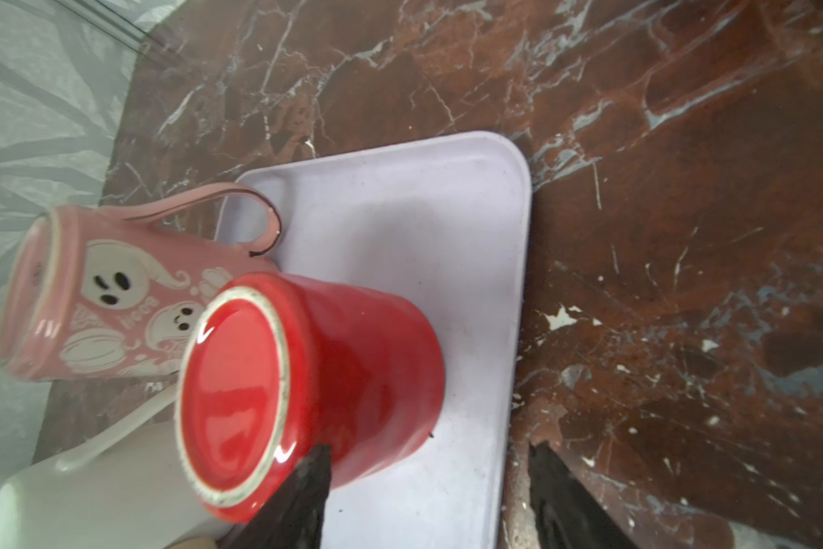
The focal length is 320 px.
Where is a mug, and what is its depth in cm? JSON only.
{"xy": [113, 286], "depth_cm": 15.6}
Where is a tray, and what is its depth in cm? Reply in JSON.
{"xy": [407, 220], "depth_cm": 19.5}
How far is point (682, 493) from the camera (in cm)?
11.5
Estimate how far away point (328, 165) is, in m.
0.229
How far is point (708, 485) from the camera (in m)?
0.112
